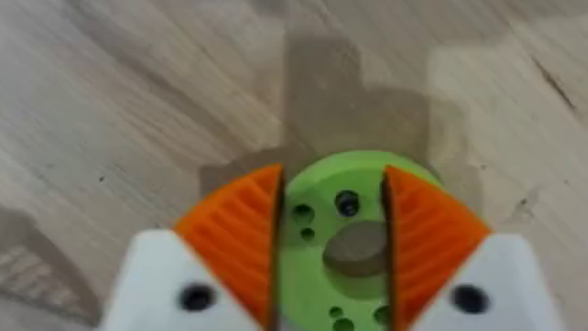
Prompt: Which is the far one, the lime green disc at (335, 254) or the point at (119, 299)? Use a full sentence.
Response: Comparing the point at (119, 299) and the lime green disc at (335, 254), the more distant object is the lime green disc at (335, 254).

